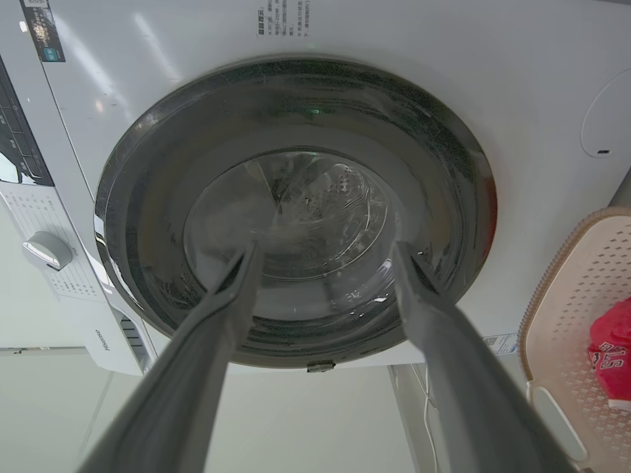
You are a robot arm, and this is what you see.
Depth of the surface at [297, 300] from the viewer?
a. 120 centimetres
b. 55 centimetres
b

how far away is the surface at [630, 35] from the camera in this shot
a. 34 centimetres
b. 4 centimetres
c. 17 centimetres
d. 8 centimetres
a

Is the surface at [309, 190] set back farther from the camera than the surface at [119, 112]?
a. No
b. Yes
b

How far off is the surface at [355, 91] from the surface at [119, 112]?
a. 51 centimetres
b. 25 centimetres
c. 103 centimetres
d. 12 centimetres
b

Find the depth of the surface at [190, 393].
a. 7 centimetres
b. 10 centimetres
a

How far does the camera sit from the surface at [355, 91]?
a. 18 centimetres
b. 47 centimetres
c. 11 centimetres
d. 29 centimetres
d

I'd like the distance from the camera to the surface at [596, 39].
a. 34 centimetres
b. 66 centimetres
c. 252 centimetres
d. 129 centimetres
a

